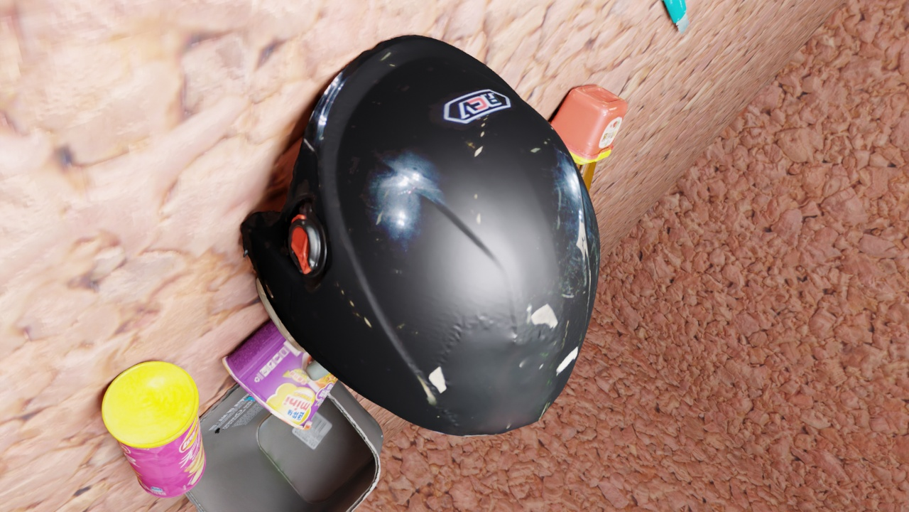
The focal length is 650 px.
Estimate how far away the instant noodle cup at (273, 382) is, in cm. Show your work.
Opposite edges: (230, 353), (311, 425)
True size ≈ 11.1 cm
Size in pixels = √((311 - 230)² + (425 - 353)²) = 108 px
Depth = focal length · true size / size in pixels = 650 · 11.1 / 108 = 66.8 cm
